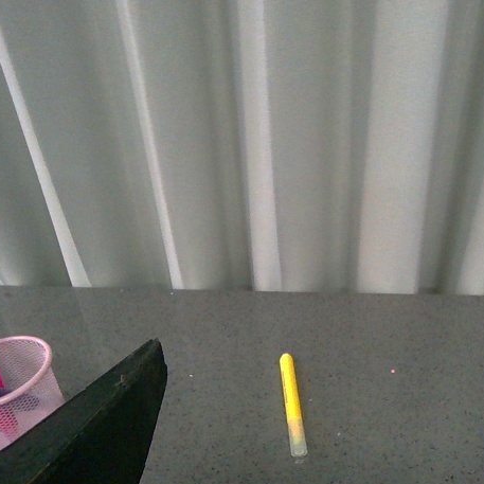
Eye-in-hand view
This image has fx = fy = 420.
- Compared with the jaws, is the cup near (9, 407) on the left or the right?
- Left, I think.
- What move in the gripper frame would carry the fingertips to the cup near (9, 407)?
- Shift 25.1 cm to the left, 21.5 cm down and 16.6 cm forward.
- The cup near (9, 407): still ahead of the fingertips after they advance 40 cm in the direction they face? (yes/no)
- No
